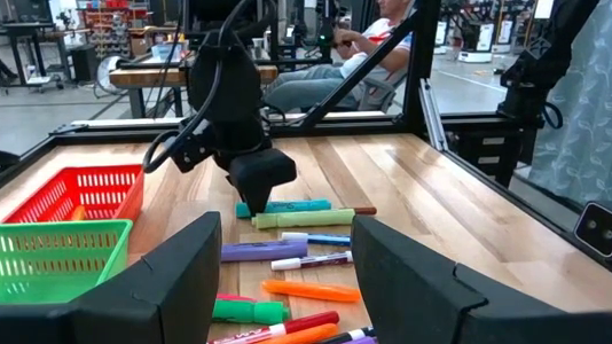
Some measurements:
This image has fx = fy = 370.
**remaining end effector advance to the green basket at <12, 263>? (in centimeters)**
Estimated 21cm.

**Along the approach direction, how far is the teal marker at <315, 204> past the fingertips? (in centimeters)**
The teal marker at <315, 204> is 33cm ahead.

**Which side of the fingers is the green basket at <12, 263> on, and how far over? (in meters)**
0.25m to the left or so.

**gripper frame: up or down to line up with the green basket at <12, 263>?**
It's down in the gripper's frame.

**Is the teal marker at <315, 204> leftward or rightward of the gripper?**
Easy: right.

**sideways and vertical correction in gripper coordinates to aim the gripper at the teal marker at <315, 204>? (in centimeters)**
It's 6cm to the right and 15cm down in the gripper's frame.

